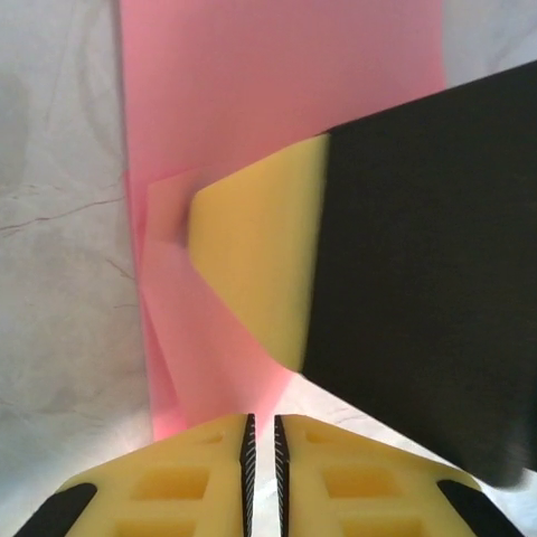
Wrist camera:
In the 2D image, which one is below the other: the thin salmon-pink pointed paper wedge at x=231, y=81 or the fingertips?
the fingertips

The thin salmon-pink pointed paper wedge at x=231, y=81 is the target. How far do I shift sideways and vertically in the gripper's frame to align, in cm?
left: 0.7 / up: 6.8

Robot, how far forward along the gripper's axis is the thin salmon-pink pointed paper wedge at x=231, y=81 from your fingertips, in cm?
3.4

